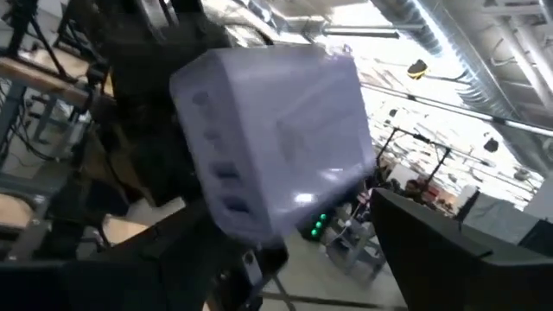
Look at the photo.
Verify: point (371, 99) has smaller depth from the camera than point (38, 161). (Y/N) N
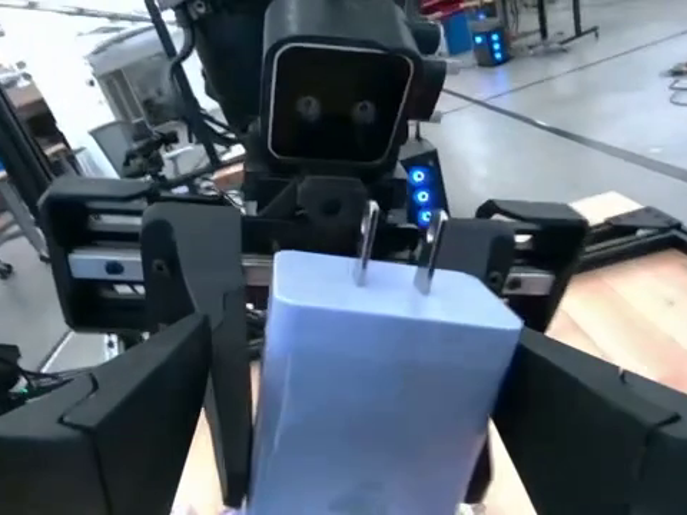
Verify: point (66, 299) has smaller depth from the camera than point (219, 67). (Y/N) Y
